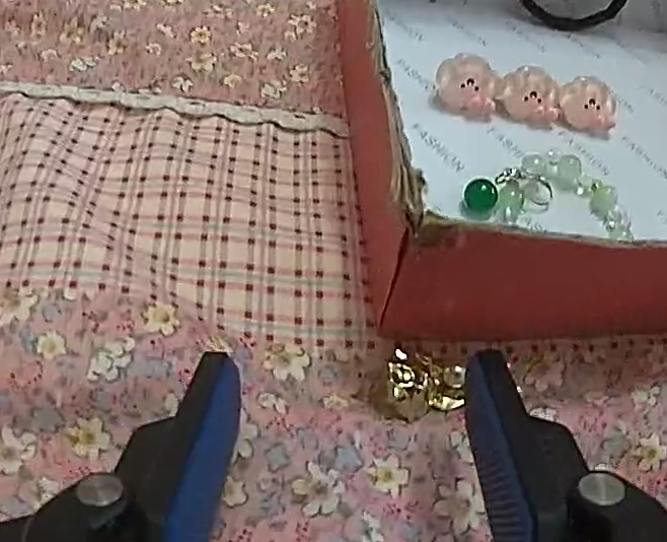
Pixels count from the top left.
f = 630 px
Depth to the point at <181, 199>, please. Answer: 167 millimeters
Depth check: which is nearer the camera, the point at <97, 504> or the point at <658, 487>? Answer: the point at <97, 504>
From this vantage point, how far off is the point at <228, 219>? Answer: 166 millimeters
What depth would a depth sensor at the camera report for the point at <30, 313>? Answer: 135 millimeters
